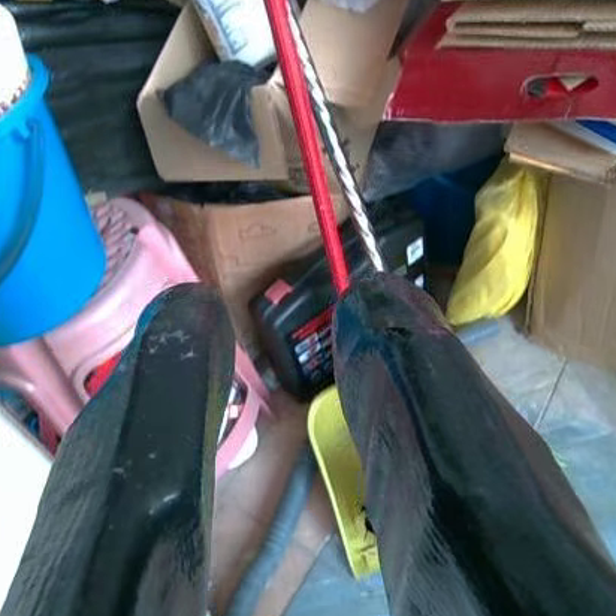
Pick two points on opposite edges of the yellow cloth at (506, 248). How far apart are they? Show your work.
Actual size ≈ 9.6 cm
Endpoints: (469, 239), (535, 256)
Size in the image = √((535 - 469)² + (256 - 239)²) = 68 px
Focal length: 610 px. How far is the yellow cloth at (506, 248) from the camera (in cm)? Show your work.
Depth = focal length · actual size / size in the image = 610 · 9.6 / 68 = 86.1 cm
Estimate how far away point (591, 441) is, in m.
0.883
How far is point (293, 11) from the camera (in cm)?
67.2
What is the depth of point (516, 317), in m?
1.032
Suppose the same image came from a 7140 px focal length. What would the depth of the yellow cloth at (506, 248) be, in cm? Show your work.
Depth = focal length · actual size / size in the image = 7140 · 9.6 / 68 = 1008.0 cm
